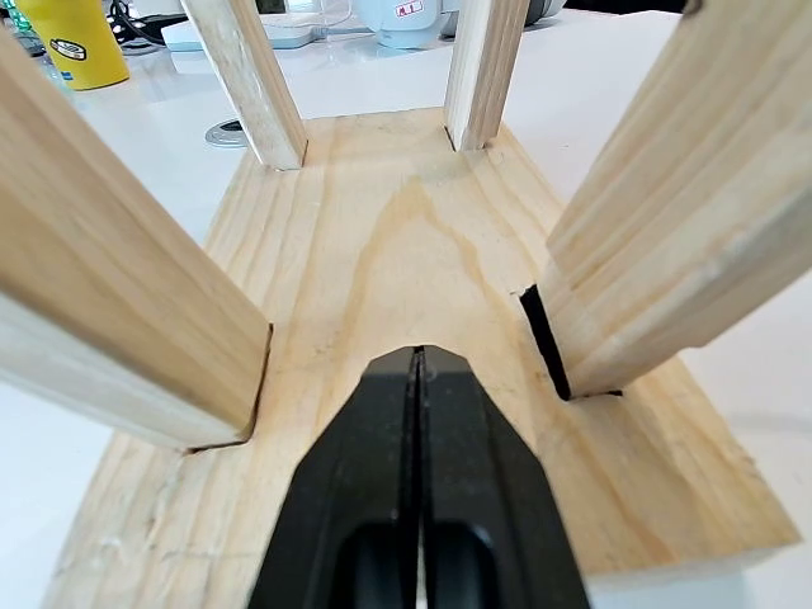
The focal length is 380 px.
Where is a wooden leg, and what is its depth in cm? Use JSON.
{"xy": [687, 225], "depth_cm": 7.0}
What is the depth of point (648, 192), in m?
0.076
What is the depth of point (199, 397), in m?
0.086
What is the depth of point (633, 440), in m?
0.091
